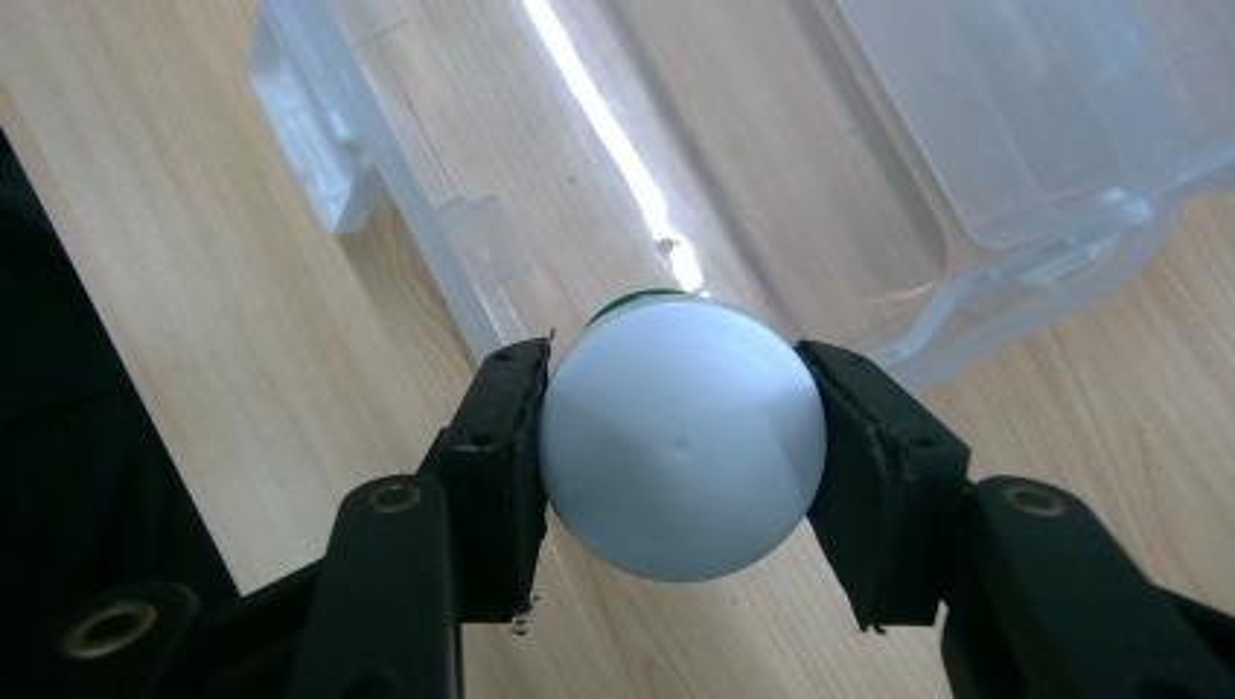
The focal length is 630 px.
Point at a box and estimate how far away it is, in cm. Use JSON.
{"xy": [898, 170], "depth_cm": 26.6}
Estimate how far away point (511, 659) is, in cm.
25.6
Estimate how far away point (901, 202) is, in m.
0.266
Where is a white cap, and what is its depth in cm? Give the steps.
Pixel: (683, 429)
Opposite edges: (553, 376), (809, 504)
Size in pixels = √((809 − 553)² + (504 − 376)²) = 286 px
True size ≈ 3.9 cm
Distance = focal length × true size / size in pixels = 630 × 3.9 / 286 = 8.6 cm
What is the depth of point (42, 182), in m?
0.266
